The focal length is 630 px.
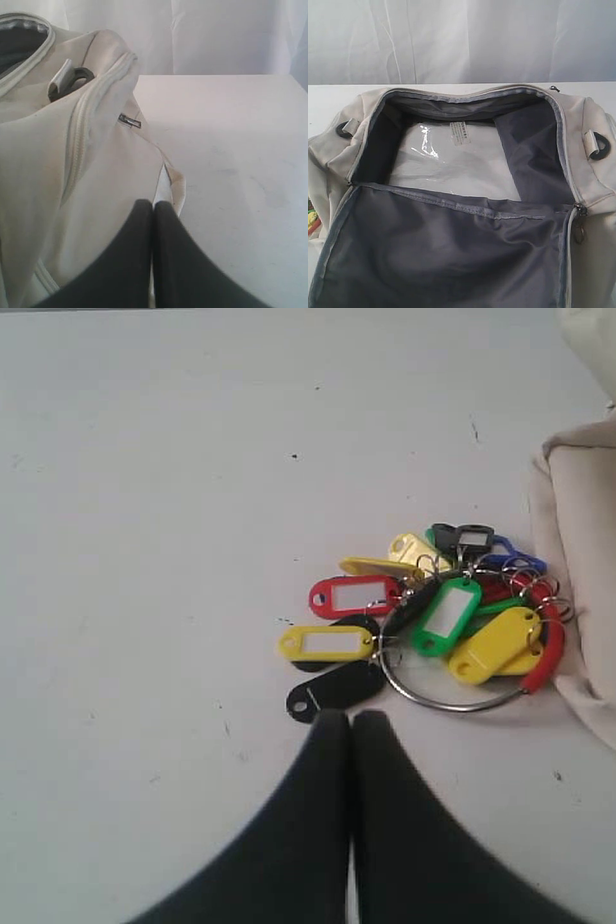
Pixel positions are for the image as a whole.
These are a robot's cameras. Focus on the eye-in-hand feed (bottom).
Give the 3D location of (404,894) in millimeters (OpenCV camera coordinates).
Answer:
(10, 28, 65)

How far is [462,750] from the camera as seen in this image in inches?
10.19

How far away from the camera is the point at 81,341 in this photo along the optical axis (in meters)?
0.573

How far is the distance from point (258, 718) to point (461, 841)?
0.205m

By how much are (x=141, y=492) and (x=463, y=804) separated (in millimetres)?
275

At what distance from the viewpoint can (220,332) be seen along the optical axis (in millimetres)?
576

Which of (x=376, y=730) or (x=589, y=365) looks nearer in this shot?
(x=376, y=730)

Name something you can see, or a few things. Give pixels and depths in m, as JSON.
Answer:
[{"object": "key tags", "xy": [429, 622], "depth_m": 0.294}]

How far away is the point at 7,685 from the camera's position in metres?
0.298

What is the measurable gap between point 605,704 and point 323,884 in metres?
0.211

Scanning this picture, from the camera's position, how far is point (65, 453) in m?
0.442

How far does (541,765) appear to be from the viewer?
252mm

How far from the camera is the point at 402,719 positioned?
0.890ft

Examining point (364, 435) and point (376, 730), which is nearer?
point (376, 730)

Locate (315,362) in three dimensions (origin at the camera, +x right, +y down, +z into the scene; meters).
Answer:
(0.007, -0.212, 0.521)

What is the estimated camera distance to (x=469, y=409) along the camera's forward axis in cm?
45.1

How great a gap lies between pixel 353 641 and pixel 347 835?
0.684ft

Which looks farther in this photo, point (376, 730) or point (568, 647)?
point (568, 647)
